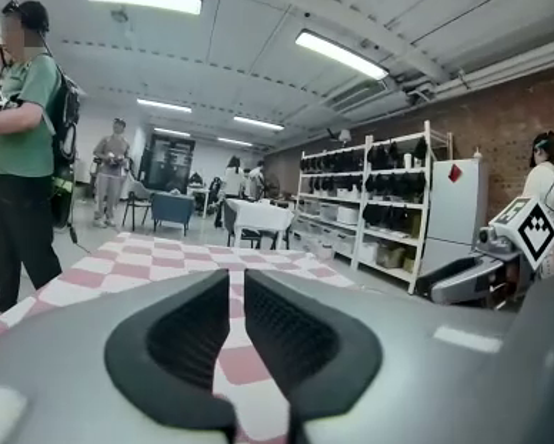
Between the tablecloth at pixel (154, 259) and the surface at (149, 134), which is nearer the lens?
The tablecloth at pixel (154, 259)

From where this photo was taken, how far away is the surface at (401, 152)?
9.4 feet

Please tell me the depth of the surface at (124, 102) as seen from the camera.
12.1 feet

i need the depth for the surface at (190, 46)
7.4 feet

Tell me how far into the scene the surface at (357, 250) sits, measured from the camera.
11.1 feet

